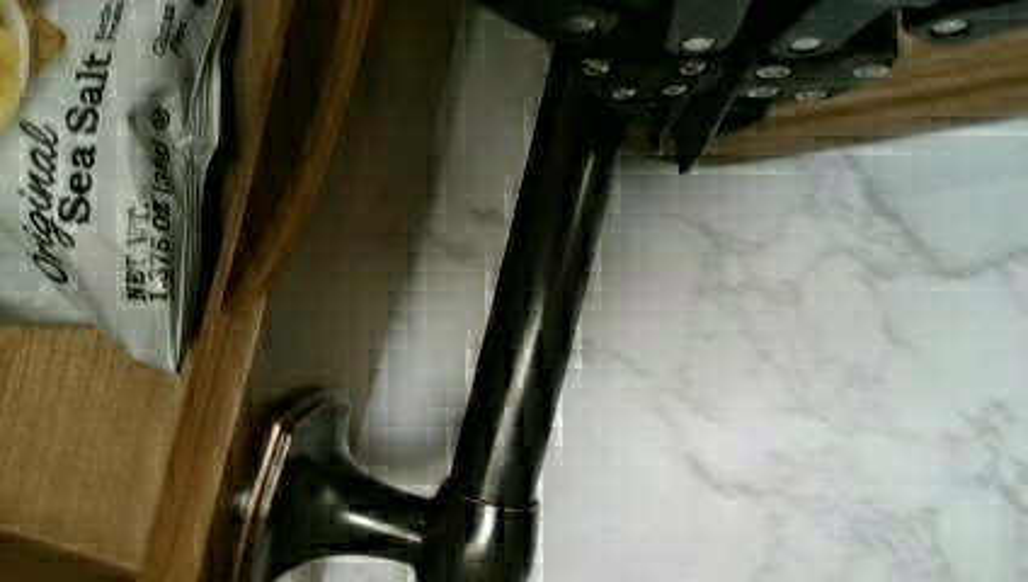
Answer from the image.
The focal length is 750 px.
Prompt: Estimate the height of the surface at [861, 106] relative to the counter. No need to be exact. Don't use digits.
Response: fifteen millimetres

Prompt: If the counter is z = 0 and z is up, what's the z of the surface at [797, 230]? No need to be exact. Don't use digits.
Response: zero millimetres

